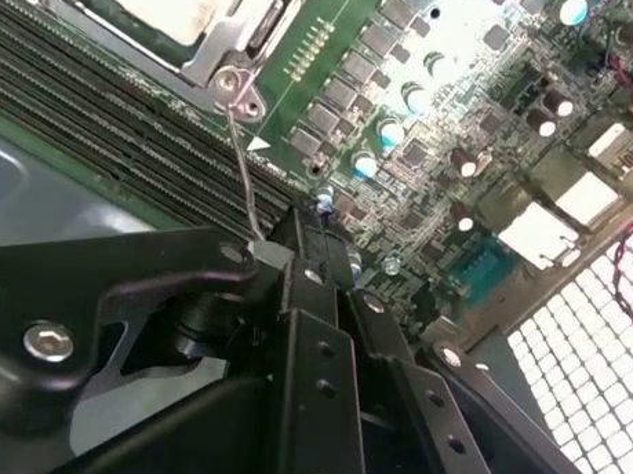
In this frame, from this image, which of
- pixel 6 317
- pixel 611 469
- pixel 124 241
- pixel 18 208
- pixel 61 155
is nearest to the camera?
pixel 6 317

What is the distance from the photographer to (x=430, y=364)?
0.11 m

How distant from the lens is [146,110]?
0.641 ft

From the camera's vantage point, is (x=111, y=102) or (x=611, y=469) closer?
(x=611, y=469)

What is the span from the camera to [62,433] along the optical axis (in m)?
0.07

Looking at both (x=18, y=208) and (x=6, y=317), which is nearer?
(x=6, y=317)

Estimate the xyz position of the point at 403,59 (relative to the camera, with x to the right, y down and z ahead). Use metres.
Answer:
(0.029, -0.059, 0.189)

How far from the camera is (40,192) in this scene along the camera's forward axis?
0.637ft

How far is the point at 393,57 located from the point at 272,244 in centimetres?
9.0

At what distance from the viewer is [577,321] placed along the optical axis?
0.583ft

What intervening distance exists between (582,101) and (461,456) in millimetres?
157

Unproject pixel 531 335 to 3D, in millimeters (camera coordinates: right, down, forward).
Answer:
(73, 34, 191)

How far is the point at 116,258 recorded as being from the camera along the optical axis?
8.9 cm

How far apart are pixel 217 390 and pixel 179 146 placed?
139mm

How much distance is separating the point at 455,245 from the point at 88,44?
0.16 m

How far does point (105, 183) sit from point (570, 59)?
6.74 inches

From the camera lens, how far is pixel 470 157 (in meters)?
0.20

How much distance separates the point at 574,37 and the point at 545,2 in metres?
0.02

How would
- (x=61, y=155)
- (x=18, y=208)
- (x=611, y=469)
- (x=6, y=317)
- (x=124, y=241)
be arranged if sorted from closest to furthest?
1. (x=6, y=317)
2. (x=124, y=241)
3. (x=611, y=469)
4. (x=18, y=208)
5. (x=61, y=155)

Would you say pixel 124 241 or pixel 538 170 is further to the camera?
pixel 538 170

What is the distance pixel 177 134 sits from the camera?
7.87 inches

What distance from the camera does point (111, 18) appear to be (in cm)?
18.1

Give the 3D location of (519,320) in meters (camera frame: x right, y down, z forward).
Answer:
(0.072, 0.030, 0.199)
